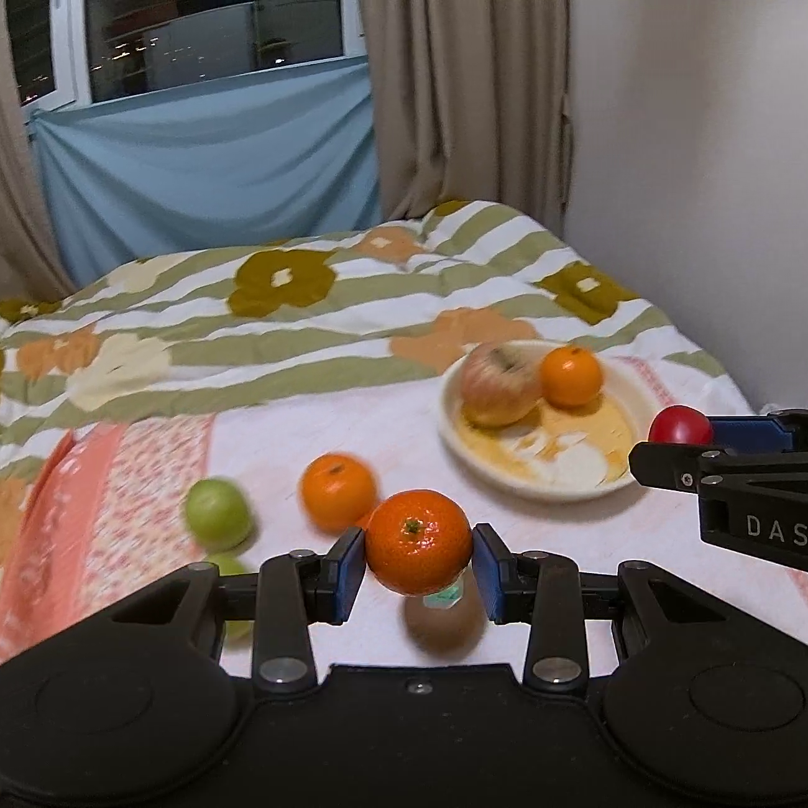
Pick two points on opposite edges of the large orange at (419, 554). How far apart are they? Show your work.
Physical span ≈ 3.4 cm
Edge pixels: (410, 491), (425, 594)
Apparent span = √((425 − 410)² + (594 − 491)²) = 104 px
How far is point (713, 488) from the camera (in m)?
0.111
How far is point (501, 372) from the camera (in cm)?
36.4
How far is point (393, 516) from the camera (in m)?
0.144
